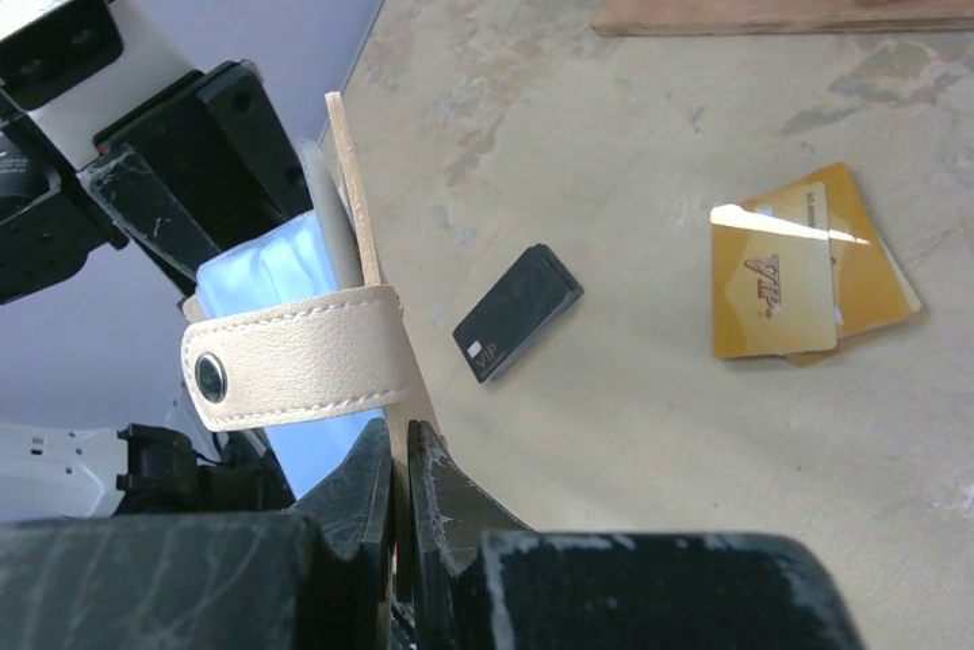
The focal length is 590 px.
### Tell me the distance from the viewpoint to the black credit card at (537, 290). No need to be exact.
Its depth is about 40 centimetres.

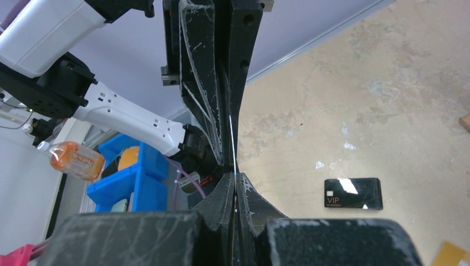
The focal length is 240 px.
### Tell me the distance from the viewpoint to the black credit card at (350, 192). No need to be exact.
Its depth is about 43 centimetres.

